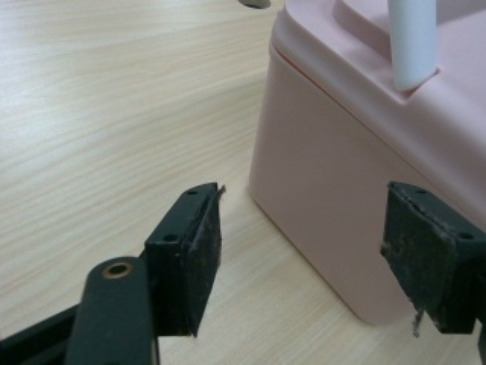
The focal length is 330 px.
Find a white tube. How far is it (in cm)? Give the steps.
Location: (406, 34)
Edges: (391, 45), (436, 45)
Size in pixels = 436 - 391 = 45 px
True size: about 1.6 cm
Distance from the camera = focal length * true size / size in pixels = 330 * 1.6 / 45 = 11.7 cm
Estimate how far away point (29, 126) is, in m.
0.258
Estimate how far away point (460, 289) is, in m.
0.071
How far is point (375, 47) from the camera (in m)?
0.143
